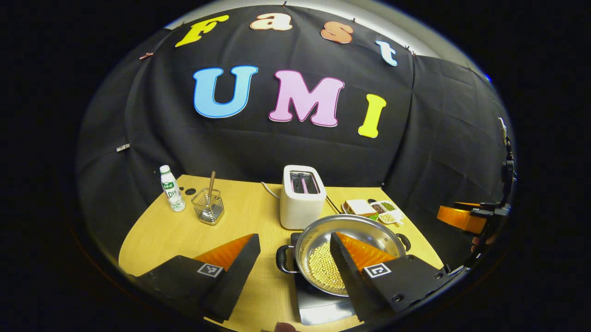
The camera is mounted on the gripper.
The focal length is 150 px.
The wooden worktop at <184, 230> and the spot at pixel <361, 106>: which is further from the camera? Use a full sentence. When the wooden worktop at <184, 230> and the spot at pixel <361, 106> are compared by camera distance, the farther is the spot at pixel <361, 106>.
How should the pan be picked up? By its black side handles, keeping it level.
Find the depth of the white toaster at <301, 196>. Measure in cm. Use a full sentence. The depth of the white toaster at <301, 196> is 38.4 cm.
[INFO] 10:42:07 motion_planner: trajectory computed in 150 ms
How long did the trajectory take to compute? 150 ms
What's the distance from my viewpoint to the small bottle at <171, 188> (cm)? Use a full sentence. The z-distance from the camera to the small bottle at <171, 188> is 37.6 cm.
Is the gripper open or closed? Open.
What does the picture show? A gripper reaches over a wooden table holding a toaster, a metal pan, a bottle and a few other items, with colourful letters on a black curtain behind.
